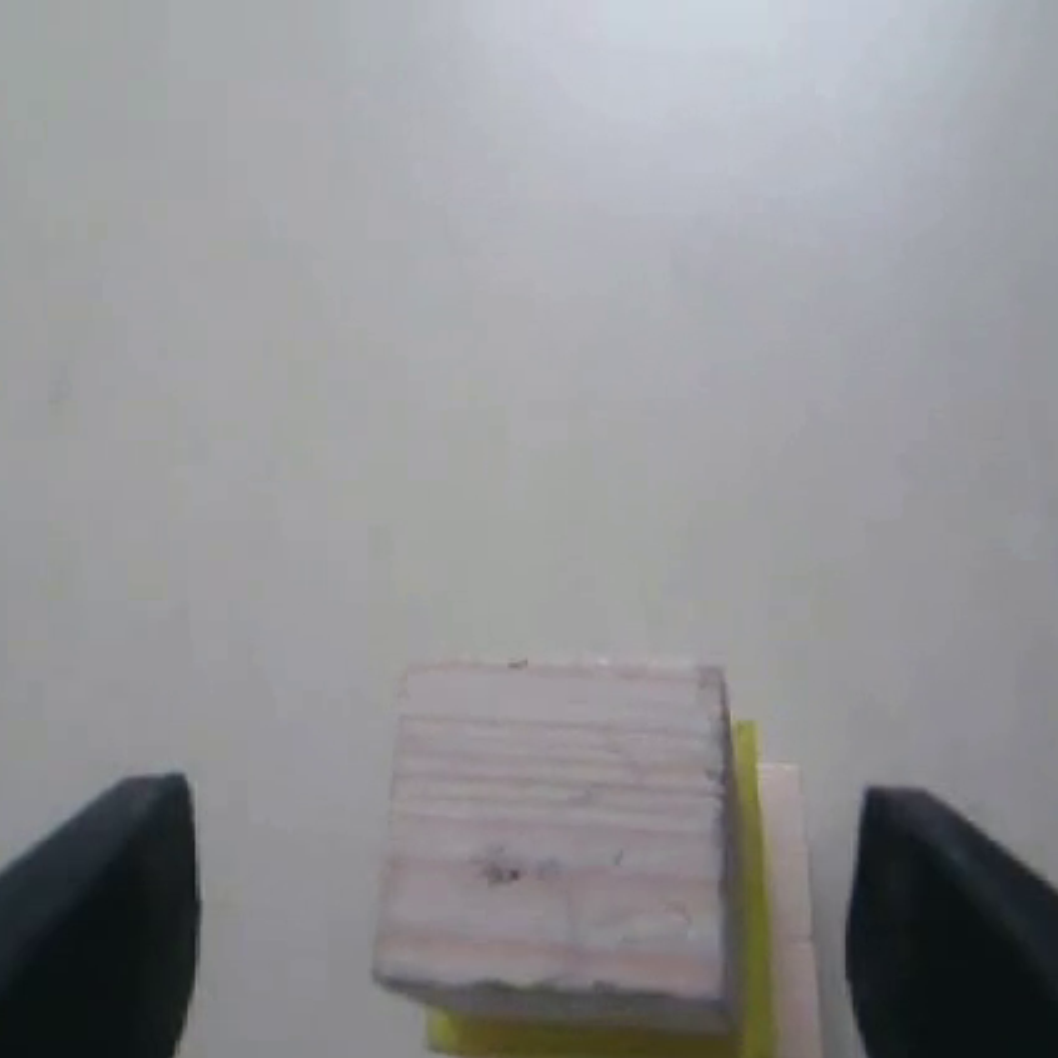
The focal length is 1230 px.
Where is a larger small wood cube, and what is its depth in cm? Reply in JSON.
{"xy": [564, 831], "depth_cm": 17.6}
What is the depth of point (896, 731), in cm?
36.1
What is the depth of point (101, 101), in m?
0.55
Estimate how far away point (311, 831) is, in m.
0.38
